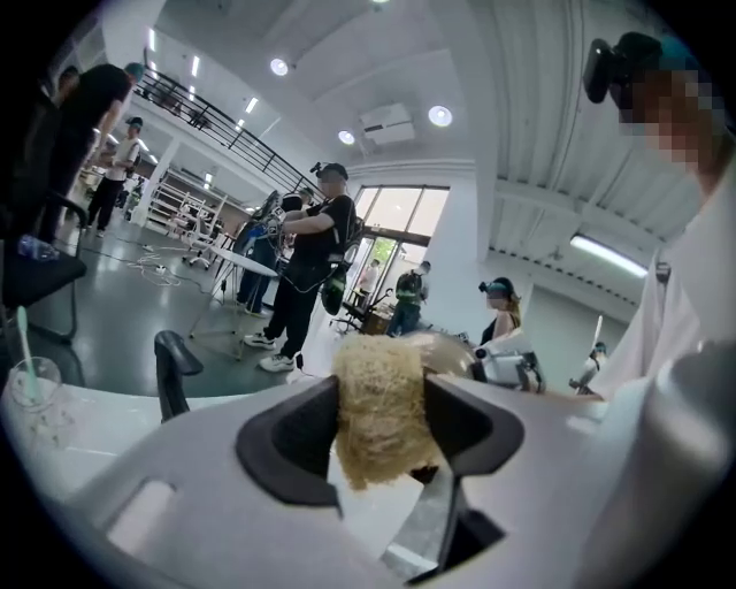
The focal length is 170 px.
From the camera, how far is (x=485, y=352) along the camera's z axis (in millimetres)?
230

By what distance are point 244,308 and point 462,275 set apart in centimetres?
397.9

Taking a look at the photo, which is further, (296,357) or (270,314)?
(270,314)

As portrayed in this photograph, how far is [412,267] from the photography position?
4.50 metres

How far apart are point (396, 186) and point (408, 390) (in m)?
6.64

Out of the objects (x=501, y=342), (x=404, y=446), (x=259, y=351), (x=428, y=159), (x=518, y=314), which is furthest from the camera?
(x=428, y=159)

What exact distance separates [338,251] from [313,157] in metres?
6.56

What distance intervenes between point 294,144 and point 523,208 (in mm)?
6874

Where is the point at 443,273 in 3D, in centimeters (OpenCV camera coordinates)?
(150.8, -38.9, 377.9)

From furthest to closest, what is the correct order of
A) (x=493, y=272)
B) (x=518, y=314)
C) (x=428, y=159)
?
1. (x=428, y=159)
2. (x=493, y=272)
3. (x=518, y=314)

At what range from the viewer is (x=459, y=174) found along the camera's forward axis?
12.908 feet

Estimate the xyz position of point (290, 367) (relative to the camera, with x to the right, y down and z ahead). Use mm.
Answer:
(-722, 647, 1290)

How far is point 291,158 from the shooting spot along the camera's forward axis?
15.690 ft

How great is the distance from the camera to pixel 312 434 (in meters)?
0.07

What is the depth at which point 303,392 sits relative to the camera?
70 millimetres

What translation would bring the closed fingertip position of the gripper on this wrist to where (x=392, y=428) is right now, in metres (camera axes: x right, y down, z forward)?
(0.000, 0.020, -0.033)

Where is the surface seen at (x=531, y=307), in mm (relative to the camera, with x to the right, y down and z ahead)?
(3192, 360, 2860)

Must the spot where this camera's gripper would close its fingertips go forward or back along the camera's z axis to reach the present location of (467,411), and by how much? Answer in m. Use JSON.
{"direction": "back", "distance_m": 0.048}

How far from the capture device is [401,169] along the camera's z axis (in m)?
4.93

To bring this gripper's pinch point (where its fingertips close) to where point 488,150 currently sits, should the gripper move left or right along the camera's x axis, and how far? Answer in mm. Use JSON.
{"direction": "right", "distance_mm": 1075}

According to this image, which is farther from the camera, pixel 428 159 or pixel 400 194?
pixel 400 194

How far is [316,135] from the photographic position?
15.605ft

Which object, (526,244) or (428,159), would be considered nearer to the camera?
(526,244)

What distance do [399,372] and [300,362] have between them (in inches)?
62.67

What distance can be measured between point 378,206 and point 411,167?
1685 mm

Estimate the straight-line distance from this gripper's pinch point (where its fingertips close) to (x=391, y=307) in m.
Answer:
3.79

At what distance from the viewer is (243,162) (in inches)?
139.61
